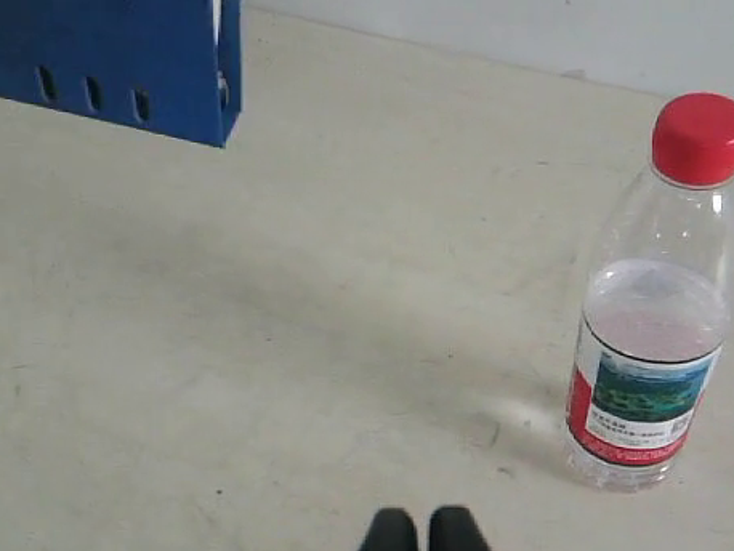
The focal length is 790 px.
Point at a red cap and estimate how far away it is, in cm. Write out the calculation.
Location: (704, 128)
Edge pixels: (689, 185), (712, 93)
Span in the image = sqrt((712 - 689)^2 + (185 - 93)^2) = 95 px
Real span: about 3.3 cm
Distance = focal length * real span / span in the image = 790 * 3.3 / 95 = 27.4 cm
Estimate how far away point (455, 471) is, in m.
0.451
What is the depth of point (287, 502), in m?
0.444
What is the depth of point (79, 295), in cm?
55.3
